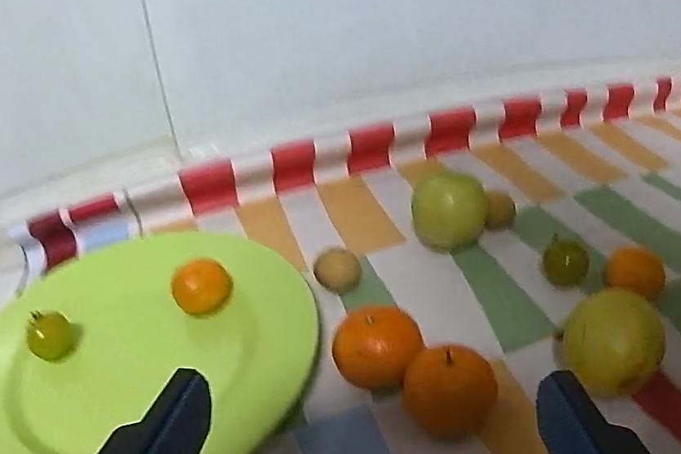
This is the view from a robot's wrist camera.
Question: Which direction, right or left, gets the green fruit near (449, 202) over to the lime-green plastic plate near (23, 416)?
Answer: Left.

Question: Would getting the green fruit near (449, 202) to the lime-green plastic plate near (23, 416) involve moving it closer to the camera or farther from the camera?
Answer: Closer.

Question: The round orange citrus fruit near (376, 342) doesn't move. Which way, right or left, does the lime-green plastic plate near (23, 416) need to travel in the image to reach it?
Answer: Right.

Question: In terms of width, is the green fruit near (449, 202) smaller than 4 inches? (yes/no)
Answer: Yes.

Question: In the image, is the lime-green plastic plate near (23, 416) down or up with respect to the round orange citrus fruit near (376, 342)?
Answer: Down.

